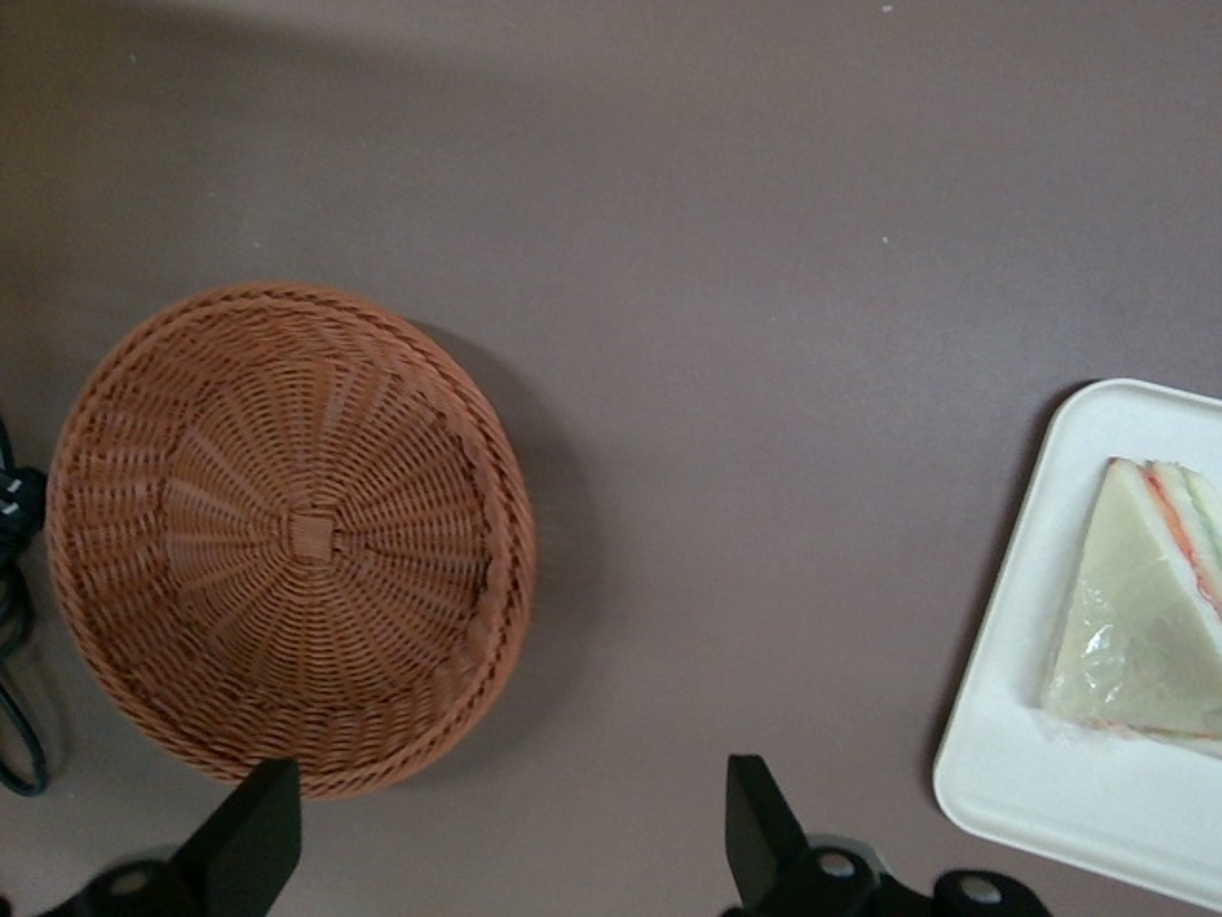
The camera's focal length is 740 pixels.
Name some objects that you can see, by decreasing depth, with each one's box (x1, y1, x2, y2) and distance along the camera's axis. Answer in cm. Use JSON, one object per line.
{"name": "brown wicker basket", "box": [48, 285, 535, 799], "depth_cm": 45.0}
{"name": "white rectangular tray", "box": [934, 380, 1222, 909], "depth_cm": 40.7}
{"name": "wrapped sandwich", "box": [1043, 458, 1222, 741], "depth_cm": 39.4}

